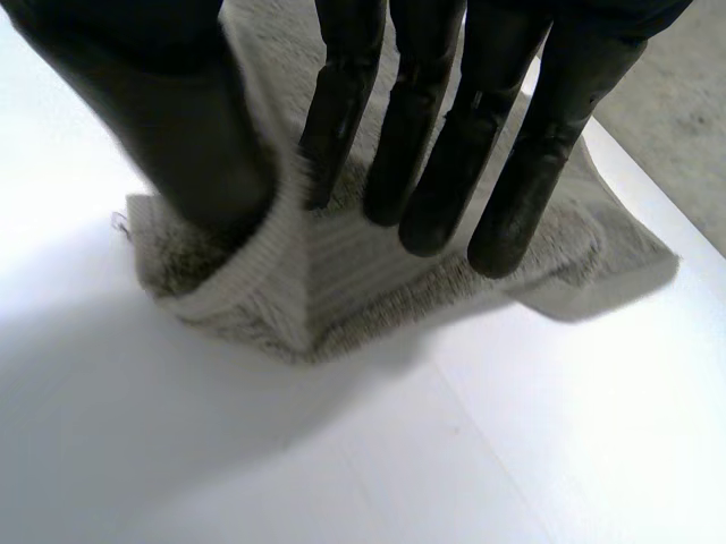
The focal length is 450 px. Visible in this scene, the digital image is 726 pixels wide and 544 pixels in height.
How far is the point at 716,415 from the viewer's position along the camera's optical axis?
25.2 centimetres

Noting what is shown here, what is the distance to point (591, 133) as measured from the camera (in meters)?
0.552

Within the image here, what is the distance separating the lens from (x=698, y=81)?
1.687 ft

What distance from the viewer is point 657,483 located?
194 mm

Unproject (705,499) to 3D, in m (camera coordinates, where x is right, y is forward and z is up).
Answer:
(0.160, 0.205, -0.107)

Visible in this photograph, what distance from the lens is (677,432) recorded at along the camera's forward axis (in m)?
0.223

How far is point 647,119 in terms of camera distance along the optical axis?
55.6cm

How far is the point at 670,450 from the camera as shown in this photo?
8.36 inches

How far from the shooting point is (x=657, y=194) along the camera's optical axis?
1.769 feet

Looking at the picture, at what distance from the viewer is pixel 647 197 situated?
0.514 meters

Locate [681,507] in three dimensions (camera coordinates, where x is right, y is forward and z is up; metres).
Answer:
(0.140, 0.193, -0.104)

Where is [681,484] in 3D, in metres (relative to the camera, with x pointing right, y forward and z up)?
(0.147, 0.203, -0.099)
